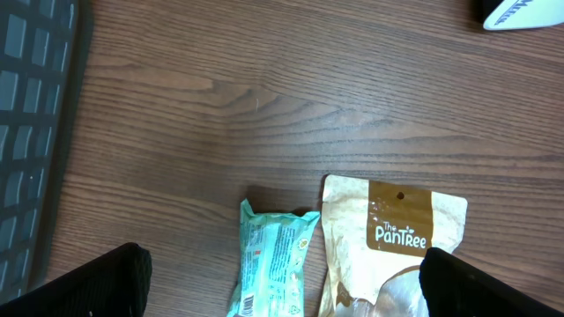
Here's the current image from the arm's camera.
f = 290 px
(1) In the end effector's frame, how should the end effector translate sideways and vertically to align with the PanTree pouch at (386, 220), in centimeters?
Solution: 10.0 cm right and 10.1 cm down
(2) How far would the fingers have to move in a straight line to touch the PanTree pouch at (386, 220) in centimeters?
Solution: 20.7 cm
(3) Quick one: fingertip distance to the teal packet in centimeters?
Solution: 17.5 cm
